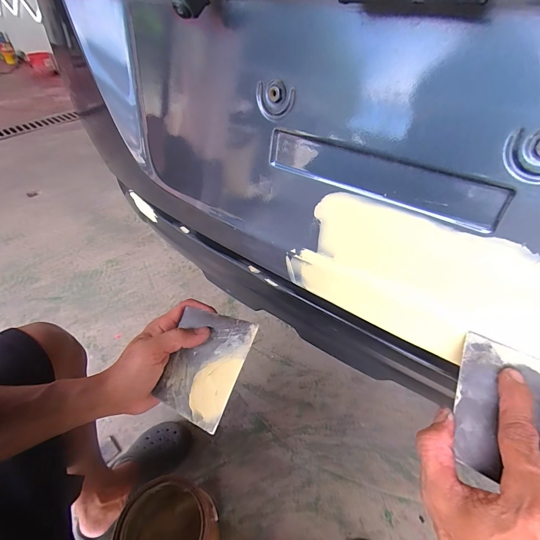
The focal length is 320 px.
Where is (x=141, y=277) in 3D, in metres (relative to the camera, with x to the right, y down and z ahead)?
(-0.464, 0.027, 1.160)

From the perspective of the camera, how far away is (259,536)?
0.652m

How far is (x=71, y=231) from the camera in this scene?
54.30 inches

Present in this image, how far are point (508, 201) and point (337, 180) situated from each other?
128 mm

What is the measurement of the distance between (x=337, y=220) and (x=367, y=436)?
68.4cm

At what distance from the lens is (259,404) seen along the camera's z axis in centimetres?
84.5

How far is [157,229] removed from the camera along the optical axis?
61.8cm

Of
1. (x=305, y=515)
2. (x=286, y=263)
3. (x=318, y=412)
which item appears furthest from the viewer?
(x=318, y=412)

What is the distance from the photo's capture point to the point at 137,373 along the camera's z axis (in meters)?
0.314

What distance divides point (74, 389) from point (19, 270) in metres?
1.158

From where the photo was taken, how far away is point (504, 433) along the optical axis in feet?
0.731

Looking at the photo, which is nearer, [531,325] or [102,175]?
[531,325]

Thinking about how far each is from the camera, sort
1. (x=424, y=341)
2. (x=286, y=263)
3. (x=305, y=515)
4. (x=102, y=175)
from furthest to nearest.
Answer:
(x=102, y=175)
(x=305, y=515)
(x=286, y=263)
(x=424, y=341)

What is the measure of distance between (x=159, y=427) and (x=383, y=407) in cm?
56.9

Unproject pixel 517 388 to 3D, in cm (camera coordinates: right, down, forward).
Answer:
(18.3, 8.7, 23.7)

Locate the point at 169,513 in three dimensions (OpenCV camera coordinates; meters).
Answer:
(-0.199, 0.483, 0.632)

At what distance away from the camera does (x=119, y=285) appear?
3.750ft

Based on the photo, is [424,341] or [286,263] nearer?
[424,341]

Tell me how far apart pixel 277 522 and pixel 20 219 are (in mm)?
1612

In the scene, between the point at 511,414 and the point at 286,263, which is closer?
the point at 511,414

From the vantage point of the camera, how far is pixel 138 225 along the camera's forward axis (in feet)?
4.493

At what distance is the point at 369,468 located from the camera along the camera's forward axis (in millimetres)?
738

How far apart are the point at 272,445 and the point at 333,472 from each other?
0.496 ft
